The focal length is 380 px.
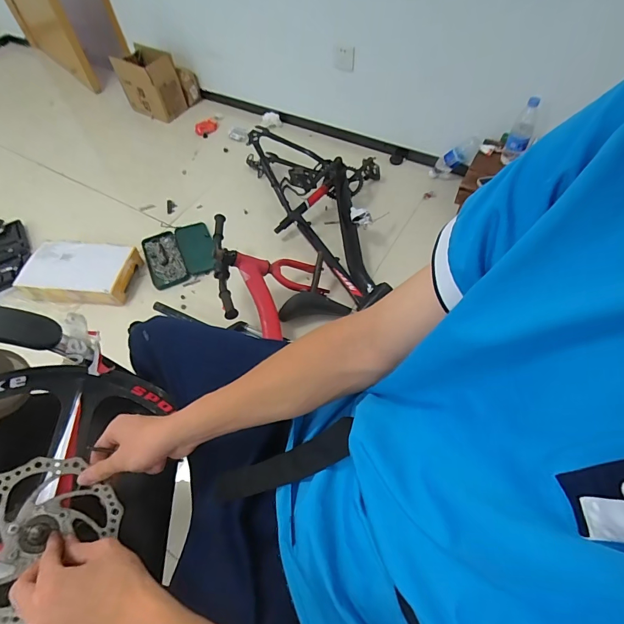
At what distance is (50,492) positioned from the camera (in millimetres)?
419

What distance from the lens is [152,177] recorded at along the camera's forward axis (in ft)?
5.117

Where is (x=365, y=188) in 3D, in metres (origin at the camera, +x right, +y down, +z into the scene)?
(0.215, -0.498, 1.509)

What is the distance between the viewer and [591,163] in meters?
0.194

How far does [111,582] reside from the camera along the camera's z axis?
332 millimetres

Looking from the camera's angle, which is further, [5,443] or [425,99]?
[425,99]

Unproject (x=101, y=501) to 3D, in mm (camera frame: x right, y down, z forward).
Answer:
(-244, 221, 437)

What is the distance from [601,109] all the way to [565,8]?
3.250 ft

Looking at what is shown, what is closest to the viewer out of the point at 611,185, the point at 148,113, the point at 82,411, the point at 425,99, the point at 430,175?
the point at 611,185

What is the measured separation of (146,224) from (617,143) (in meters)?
1.543

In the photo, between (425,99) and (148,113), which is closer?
(425,99)

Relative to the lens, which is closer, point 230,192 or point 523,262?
point 523,262

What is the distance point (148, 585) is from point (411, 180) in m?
1.526

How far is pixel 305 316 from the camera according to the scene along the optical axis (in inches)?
46.17

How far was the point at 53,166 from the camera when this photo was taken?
1.641 m

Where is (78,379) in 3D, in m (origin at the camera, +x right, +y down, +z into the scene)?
(-0.329, 0.095, 0.529)

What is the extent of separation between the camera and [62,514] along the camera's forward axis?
1.355 feet

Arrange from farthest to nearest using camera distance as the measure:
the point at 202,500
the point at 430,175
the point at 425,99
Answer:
1. the point at 430,175
2. the point at 425,99
3. the point at 202,500

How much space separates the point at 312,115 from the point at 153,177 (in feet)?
2.490

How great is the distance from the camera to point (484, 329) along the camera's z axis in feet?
0.772

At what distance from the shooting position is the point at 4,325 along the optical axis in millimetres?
457

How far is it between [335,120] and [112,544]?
1.695 m

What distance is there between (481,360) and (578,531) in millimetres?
101
